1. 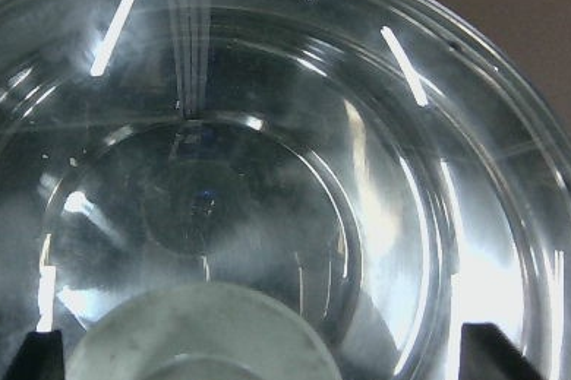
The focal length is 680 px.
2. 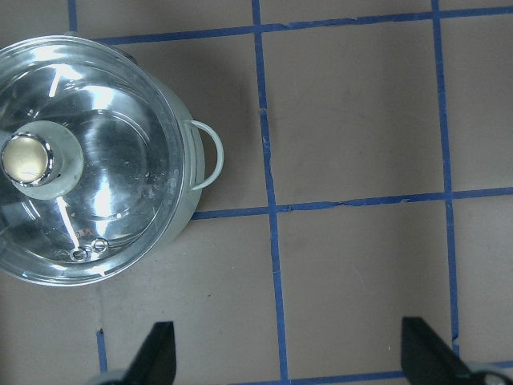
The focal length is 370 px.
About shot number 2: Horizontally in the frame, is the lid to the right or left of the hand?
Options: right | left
left
